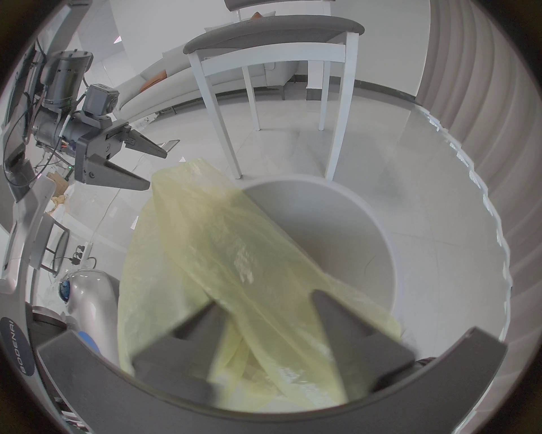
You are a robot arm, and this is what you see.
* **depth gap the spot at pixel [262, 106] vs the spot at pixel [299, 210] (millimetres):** 714
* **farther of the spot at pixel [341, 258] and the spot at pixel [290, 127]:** spot at pixel [290, 127]
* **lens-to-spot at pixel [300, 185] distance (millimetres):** 179
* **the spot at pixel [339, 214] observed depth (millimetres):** 176
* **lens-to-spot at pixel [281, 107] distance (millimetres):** 870
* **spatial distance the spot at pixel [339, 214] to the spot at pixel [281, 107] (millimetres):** 1028
